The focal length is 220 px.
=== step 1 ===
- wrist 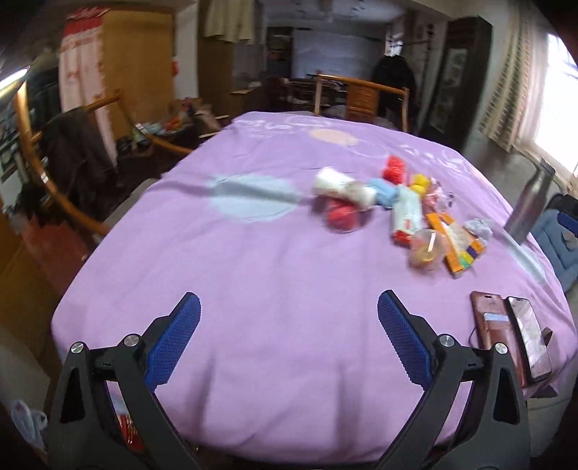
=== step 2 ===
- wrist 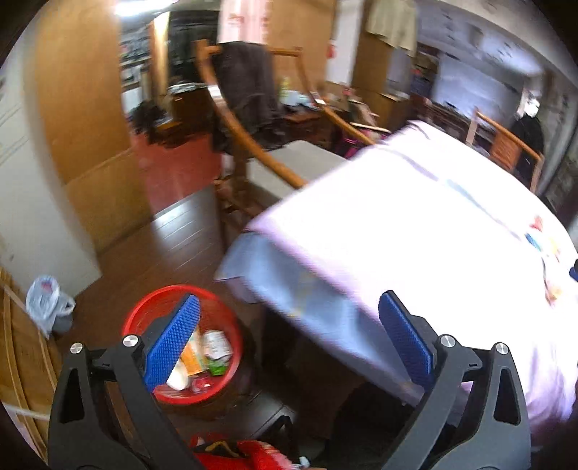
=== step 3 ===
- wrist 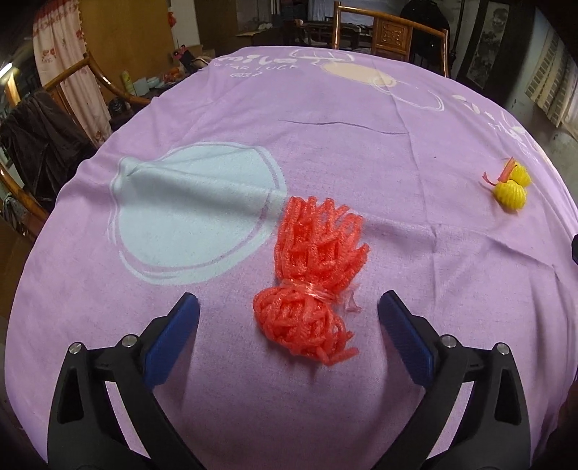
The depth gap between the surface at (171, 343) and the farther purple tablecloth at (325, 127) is 13.4 centimeters.
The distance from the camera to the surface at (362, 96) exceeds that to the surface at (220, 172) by 9.8 centimeters.
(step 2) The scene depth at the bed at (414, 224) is 23.8 centimeters.
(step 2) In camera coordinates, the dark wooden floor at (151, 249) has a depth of 112.0 centimeters.
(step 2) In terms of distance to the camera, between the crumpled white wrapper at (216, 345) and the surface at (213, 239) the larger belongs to the surface at (213, 239).
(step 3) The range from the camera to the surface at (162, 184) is 14.4 centimeters.
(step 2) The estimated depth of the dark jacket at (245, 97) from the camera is 65.8 centimeters.
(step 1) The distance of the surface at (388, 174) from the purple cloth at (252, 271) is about 34.1 centimeters.
